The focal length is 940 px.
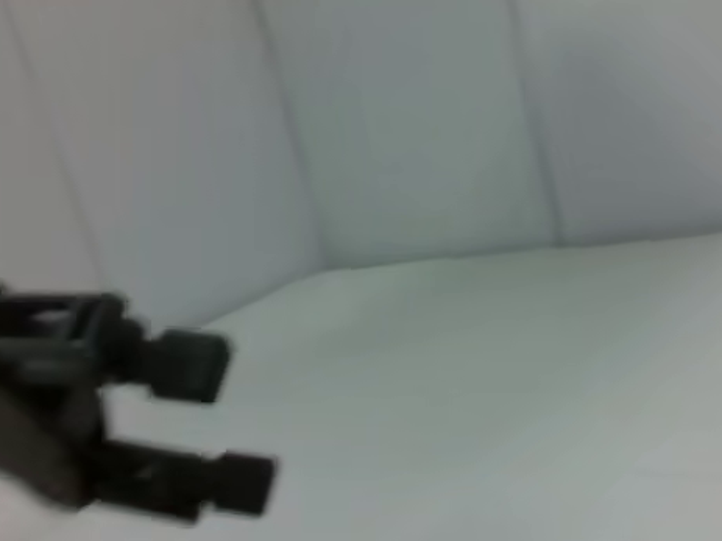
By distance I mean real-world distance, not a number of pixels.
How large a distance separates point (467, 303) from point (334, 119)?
41.3 centimetres

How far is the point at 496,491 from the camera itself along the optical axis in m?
0.536

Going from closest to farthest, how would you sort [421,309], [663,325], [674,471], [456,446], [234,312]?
[674,471] → [456,446] → [663,325] → [421,309] → [234,312]

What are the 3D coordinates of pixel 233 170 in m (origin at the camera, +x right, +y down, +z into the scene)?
(-0.173, -0.135, 1.286)

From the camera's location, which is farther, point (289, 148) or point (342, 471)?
point (289, 148)

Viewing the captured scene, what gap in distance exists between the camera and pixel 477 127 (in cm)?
117.0

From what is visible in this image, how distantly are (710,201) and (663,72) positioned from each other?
0.487ft

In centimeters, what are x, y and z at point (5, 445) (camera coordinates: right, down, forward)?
(-14.1, 6.9, 37.5)

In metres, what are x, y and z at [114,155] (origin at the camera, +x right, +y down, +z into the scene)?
(-0.296, -0.138, 1.147)

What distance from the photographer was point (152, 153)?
1.187 meters

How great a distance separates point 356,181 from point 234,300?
23.6 centimetres

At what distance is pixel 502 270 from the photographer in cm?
112.0

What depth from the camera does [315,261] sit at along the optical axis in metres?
1.405

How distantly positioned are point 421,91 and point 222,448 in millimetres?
625

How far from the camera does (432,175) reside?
123.7 cm

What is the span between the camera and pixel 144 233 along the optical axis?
117.8cm

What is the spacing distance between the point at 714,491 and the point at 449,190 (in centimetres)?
78.7

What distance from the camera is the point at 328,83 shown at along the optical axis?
4.220ft

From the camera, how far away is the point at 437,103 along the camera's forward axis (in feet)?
3.915

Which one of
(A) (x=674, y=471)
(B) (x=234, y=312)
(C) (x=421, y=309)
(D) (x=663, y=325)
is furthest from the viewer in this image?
(B) (x=234, y=312)

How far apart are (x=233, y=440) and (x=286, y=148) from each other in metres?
0.687

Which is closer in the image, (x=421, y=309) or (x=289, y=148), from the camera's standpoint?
(x=421, y=309)

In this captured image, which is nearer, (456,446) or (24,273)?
(456,446)
